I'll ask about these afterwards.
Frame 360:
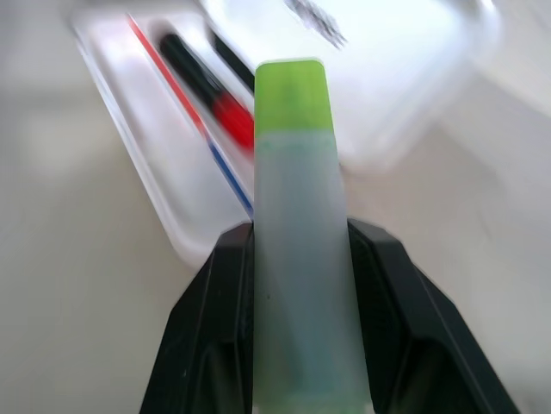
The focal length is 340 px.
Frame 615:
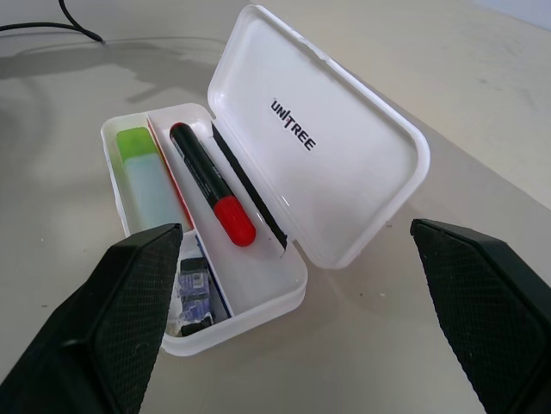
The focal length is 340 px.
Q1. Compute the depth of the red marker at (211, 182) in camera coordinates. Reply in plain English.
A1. About 25.3 cm.

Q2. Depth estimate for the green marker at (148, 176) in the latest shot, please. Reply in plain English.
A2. Looks like 25.8 cm.

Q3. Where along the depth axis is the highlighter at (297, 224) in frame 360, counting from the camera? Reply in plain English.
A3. I'd say 8.7 cm.

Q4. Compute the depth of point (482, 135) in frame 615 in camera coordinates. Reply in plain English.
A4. Maybe 34.3 cm.

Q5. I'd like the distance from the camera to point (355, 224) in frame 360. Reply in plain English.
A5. Roughly 8.7 cm.

